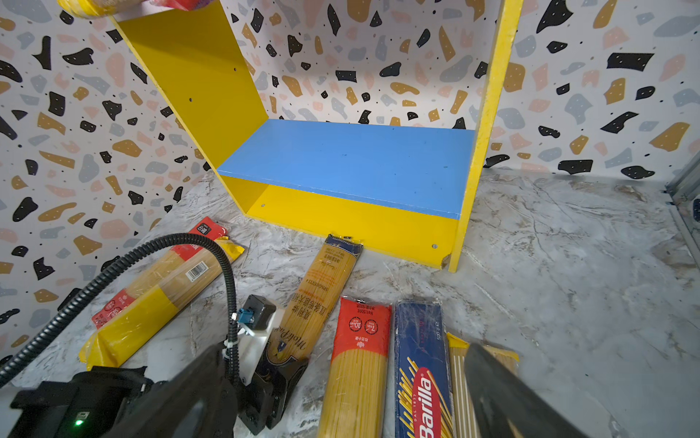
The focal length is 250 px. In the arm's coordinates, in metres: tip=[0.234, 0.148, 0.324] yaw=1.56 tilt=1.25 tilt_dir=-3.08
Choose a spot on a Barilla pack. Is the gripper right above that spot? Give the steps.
Barilla pack: at (421, 373)
Where the gripper would land: below the picture
Gap right in the picture: about 0.049 m
Gap up in the picture: about 0.056 m
Picture right, in the arm's axes = (cos(yaw), sin(yaw)) = (cos(1.56), sin(1.56)) = (0.011, 1.000)
Picture up, in the arm's axes = (-sin(yaw), cos(yaw)) = (-1.000, 0.011)
Move = gap right * picture right + gap up * picture up = 0.049 * (0.011, 1.000) + 0.056 * (-1.000, 0.011) = (-0.055, 0.050) m
New position = tip + move = (0.234, 0.148) + (-0.055, 0.050) = (0.179, 0.198) m
Distance to move = sqrt((-0.055)^2 + 0.050^2) = 0.074 m
Lined up (within 0.02 m)? 0.074 >= 0.02, so no
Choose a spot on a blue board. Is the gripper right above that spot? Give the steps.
Blue board: at (402, 168)
Where the gripper would land: below the picture
Gap right in the picture: about 0.073 m
Gap up in the picture: about 0.319 m
Picture right, in the arm's axes = (cos(yaw), sin(yaw)) = (cos(1.56), sin(1.56)) = (0.011, 1.000)
Picture up, in the arm's axes = (-sin(yaw), cos(yaw)) = (-1.000, 0.011)
Move = gap right * picture right + gap up * picture up = 0.073 * (0.011, 1.000) + 0.319 * (-1.000, 0.011) = (-0.318, 0.077) m
New position = tip + move = (0.234, 0.148) + (-0.318, 0.077) = (-0.084, 0.225) m
Distance to move = sqrt((-0.318)^2 + 0.077^2) = 0.327 m
Lined up (within 0.02 m)? 0.327 >= 0.02, so no
